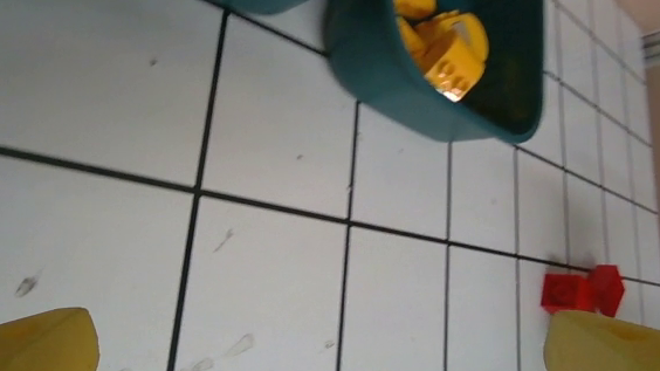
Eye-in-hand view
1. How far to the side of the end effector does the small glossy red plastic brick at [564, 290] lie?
Right 22 cm.
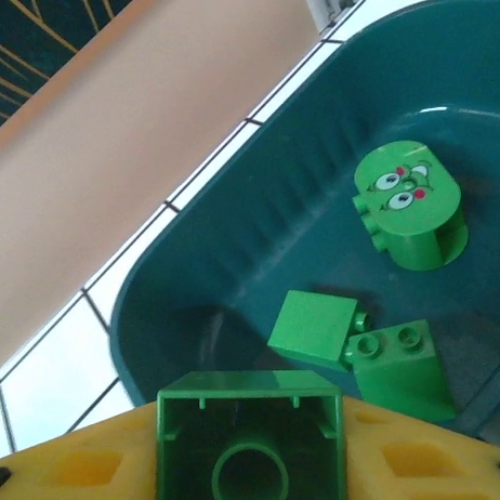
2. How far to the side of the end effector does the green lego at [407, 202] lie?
Right 7 cm.
